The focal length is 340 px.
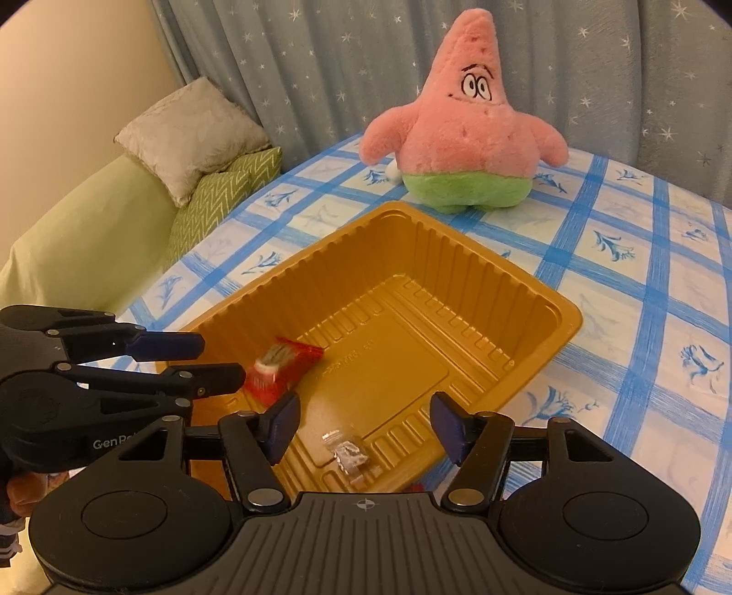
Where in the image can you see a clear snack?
[349,453]

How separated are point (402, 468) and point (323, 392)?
0.13 meters

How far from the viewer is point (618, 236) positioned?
316 mm

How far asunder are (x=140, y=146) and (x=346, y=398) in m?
1.17

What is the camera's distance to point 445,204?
372mm

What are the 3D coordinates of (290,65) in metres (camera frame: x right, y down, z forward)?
(-0.228, -0.758, 0.809)

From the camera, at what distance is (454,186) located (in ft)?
1.11

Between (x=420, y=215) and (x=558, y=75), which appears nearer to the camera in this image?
(x=420, y=215)

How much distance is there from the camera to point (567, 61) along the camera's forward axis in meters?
0.38

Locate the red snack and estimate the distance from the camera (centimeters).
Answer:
(281,366), 26.7 centimeters

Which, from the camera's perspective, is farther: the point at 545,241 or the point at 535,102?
the point at 535,102

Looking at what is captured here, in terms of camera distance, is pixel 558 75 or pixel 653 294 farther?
pixel 558 75

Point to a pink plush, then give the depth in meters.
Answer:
[462, 137], 0.299 meters

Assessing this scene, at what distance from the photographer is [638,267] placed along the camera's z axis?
0.918ft

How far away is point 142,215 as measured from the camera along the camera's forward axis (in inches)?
38.66

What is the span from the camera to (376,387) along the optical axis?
0.27 metres

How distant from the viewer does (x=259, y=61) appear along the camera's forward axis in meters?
0.84

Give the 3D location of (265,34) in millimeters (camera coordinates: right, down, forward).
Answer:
(-312, -877, 756)

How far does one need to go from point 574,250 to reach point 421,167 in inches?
7.45

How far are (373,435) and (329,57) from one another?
0.89 meters
